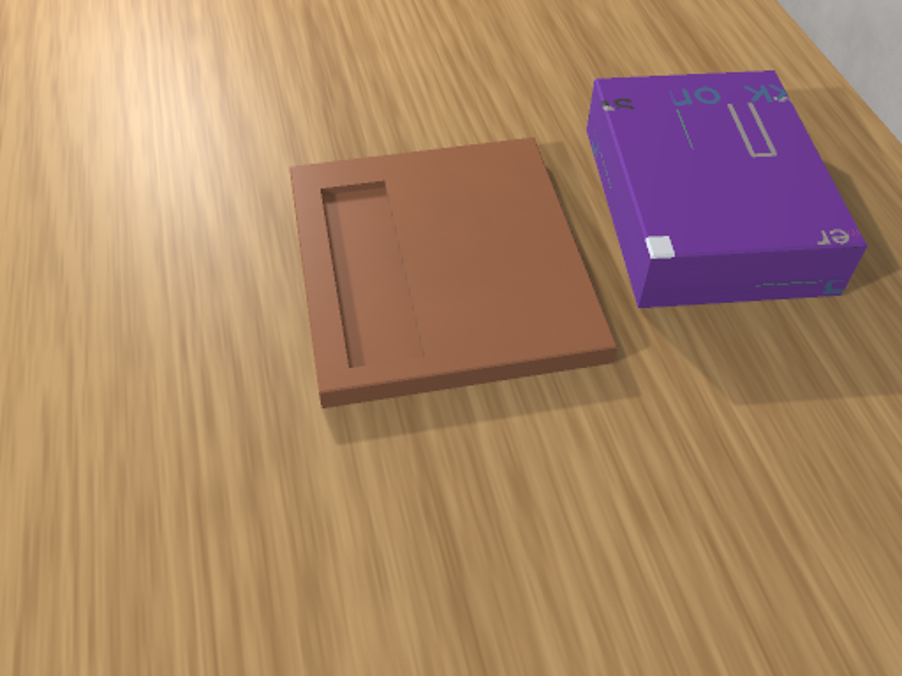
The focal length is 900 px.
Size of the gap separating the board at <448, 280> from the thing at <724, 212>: 14 millimetres
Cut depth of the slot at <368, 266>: 3 millimetres
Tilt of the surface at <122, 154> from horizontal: 0 degrees
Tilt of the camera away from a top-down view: 39 degrees
